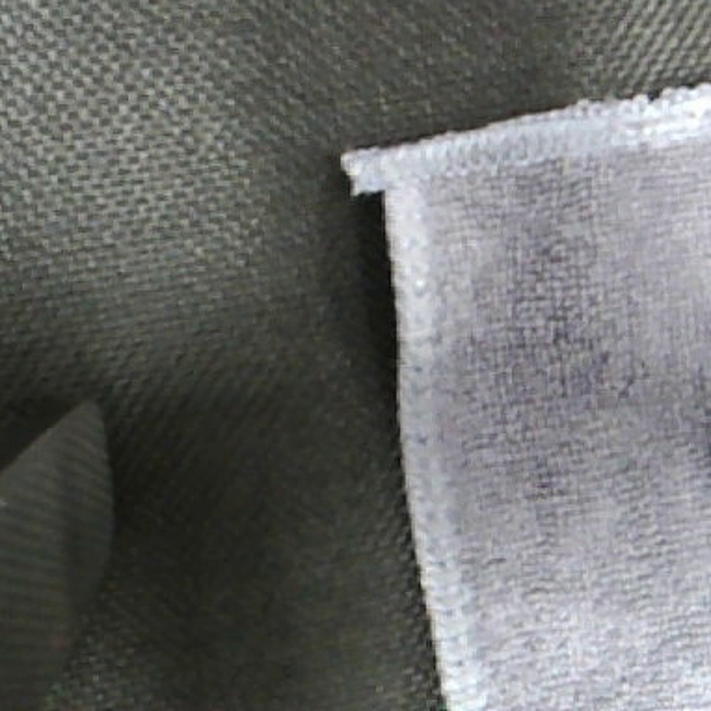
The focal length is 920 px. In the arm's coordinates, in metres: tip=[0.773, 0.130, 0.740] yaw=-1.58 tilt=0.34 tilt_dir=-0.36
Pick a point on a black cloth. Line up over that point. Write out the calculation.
Black cloth: pixel (123, 32)
Where the gripper would land: (418, 445)
Offset right in the picture ≈ -0.041 m
Offset up in the picture ≈ 0.057 m
Picture right, in the arm's axes = (cos(yaw), sin(yaw)) = (cos(-1.58), sin(-1.58)) = (-0.009, -1.000)
Picture up, in the arm's axes = (-sin(yaw), cos(yaw)) = (1.000, -0.009)
Move = offset right · picture right + offset up · picture up = -0.041 · (-0.009, -1.000) + 0.057 · (1.000, -0.009) = (0.057, 0.040) m
Goal = tip + move = (0.773, 0.130) + (0.057, 0.040) = (0.830, 0.170) m
Distance to move = √(0.057² + 0.040²) = 0.070 m
Lined up to begin with (within 0.02 m)? 0.070 ≥ 0.02, so no
